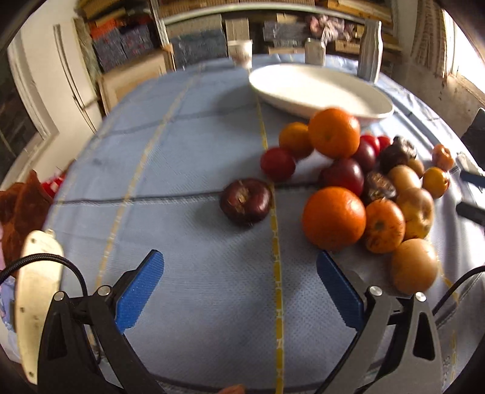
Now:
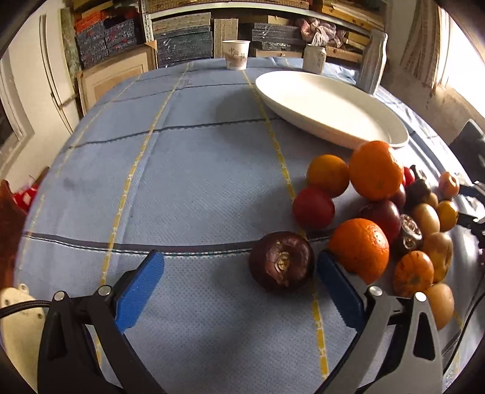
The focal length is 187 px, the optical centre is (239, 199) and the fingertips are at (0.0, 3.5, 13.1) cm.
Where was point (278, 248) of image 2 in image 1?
[240, 187]
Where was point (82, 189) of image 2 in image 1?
[107, 165]
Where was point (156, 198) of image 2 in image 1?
[165, 166]
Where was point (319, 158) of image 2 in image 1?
[287, 127]
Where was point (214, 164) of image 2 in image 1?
[211, 141]
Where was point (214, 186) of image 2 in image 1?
[209, 156]
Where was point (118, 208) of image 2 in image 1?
[135, 174]
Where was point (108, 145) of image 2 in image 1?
[129, 134]
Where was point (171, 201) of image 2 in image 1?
[176, 167]
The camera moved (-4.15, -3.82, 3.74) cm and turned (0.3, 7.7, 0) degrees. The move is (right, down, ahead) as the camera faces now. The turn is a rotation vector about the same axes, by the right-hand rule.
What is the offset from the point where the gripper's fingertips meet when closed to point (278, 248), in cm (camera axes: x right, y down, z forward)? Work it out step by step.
Same point in image 1: (240, 187)
Lens distortion: small
With the camera's turn undone = (240, 187) rotated by (-0.3, -7.7, 0) degrees = (215, 188)
Shift in x = 215 - 278 = -63 px
Pixels from centre = 215 - 239 = -24 px
Depth = (focal length * move right - pixels from centre * move ahead) / shift = (187 * (-4.15) - (-24) * 3.74) / (-63) = (-776.05 - (-89.76)) / (-63) = -686.29 / (-63) = 10.9 cm
Right of the camera = (x - centre x) * depth / focal length = (278 - 239) * 10.9 / 187 = 2.3 cm
Down from the camera = (y - centre y) * depth / focal length = (248 - 199) * 10.9 / 187 = 2.9 cm
From the fingertips = (right, down, depth) - fingertips = (2.3, 2.9, 10.9) - (0.0, 3.5, 13.1) = (2.3, -0.6, -2.2) cm
Would closing now pinch that exact spot? maybe
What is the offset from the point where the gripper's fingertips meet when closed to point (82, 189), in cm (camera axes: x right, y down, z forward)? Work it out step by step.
Same point in image 1: (107, 165)
Lens distortion: too large to triangulate
Depth by eye: about 15.9 cm
Right of the camera: about -18.2 cm
Down from the camera: about -1.2 cm
From the fingertips = (right, down, depth) - fingertips = (-18.2, -1.2, 15.9) - (0.0, 3.5, 13.1) = (-18.2, -4.7, 2.8) cm
Would closing now pinch that exact spot? no
